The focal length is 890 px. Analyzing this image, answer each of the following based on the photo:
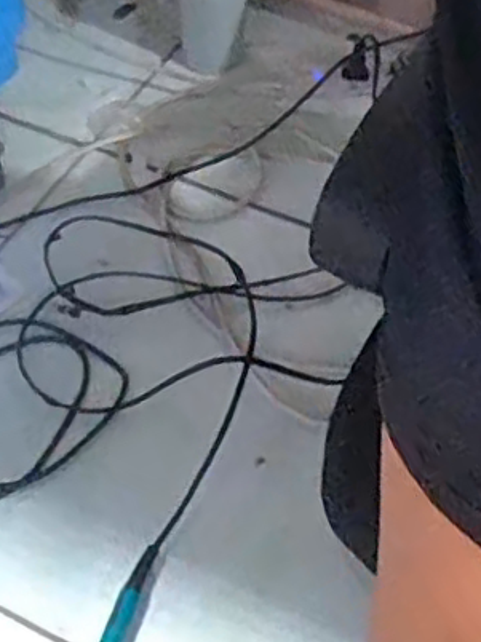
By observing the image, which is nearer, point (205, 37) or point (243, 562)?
point (243, 562)

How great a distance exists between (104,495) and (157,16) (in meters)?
0.56

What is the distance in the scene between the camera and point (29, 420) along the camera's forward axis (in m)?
0.67

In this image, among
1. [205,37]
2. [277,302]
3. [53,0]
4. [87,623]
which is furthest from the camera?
[53,0]

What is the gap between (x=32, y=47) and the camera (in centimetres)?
92.0

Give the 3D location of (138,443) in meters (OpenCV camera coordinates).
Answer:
(-0.073, 0.085, 0.649)

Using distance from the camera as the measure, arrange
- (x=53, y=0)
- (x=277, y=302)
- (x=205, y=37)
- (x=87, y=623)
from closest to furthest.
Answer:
1. (x=87, y=623)
2. (x=277, y=302)
3. (x=205, y=37)
4. (x=53, y=0)

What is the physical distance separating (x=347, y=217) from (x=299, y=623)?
0.27m

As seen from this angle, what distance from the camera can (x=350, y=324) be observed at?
72.7cm

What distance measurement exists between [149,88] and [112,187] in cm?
14.8

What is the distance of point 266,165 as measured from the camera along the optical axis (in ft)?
2.71

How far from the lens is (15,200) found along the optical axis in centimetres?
79.6

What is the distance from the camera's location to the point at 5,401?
67.4 centimetres

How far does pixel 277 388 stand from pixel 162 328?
0.11 metres

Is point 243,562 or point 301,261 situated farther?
point 301,261

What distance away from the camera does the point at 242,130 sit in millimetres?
851

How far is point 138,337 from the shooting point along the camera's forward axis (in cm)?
70.7

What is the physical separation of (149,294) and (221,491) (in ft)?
0.56

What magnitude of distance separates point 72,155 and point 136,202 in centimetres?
8.6

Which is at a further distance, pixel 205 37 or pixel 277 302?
pixel 205 37

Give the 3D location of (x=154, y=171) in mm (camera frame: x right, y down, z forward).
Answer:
(-80, -140, 818)

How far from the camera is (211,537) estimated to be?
2.075 ft

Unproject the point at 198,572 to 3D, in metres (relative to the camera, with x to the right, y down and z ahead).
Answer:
(-0.027, 0.164, 0.615)
